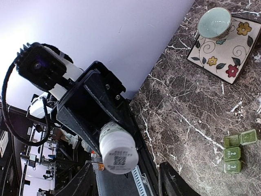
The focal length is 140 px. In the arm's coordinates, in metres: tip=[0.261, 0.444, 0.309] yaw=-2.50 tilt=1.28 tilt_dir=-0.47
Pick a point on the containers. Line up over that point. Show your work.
Containers: at (233, 155)
Where the gripper would land: (127, 169)
Error right in the image ≈ 0.007 m
Error up in the image ≈ 0.012 m
Image right, in the arm's axes = (cos(yaw), sin(yaw)) = (cos(-2.50), sin(-2.50)) = (-0.801, -0.598)
Image up, in the arm's axes = (-sin(yaw), cos(yaw)) = (0.598, -0.801)
Move = error right × image right + error up × image up = 0.007 × (-0.801, -0.598) + 0.012 × (0.598, -0.801) = (0.002, -0.014) m
Goal = tip + move = (0.261, 0.444) + (0.002, -0.014) = (0.263, 0.430) m
Distance to move = √(0.002² + (-0.014)²) = 0.014 m
Lined up before moving (within 0.02 m)? 0.014 < 0.02, so yes
